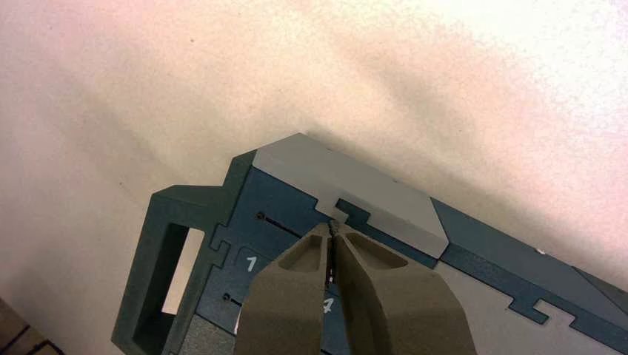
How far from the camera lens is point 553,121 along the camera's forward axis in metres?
0.199

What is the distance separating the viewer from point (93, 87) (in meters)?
0.269

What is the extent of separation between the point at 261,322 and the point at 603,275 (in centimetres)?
25.5

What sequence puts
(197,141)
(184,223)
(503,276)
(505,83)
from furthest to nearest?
(197,141) → (505,83) → (184,223) → (503,276)

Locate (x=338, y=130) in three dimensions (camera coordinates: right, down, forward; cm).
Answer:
(1.9, -3.3, 23.0)

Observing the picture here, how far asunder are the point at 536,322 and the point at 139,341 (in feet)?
0.750

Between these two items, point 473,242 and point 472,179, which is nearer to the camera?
point 473,242

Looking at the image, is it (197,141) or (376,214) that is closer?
(376,214)

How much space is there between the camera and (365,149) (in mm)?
229

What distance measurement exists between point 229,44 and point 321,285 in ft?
0.689

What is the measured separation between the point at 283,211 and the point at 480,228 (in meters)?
0.120

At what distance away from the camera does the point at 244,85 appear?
0.783ft

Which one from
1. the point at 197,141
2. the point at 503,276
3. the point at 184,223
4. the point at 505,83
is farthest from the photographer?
the point at 197,141

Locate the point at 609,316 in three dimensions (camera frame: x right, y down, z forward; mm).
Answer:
(134, 64, 142)

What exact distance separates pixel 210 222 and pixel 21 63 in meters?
0.266

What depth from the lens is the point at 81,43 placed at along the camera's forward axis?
26.2cm

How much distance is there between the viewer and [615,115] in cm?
19.1

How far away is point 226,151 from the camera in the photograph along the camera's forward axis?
254mm

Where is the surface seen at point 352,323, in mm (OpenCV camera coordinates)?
(14, 51, 108)

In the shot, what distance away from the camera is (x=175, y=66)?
248 millimetres

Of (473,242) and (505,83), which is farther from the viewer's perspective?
(505,83)

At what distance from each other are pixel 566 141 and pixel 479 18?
0.316 feet

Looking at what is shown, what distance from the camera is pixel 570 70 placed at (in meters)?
0.191
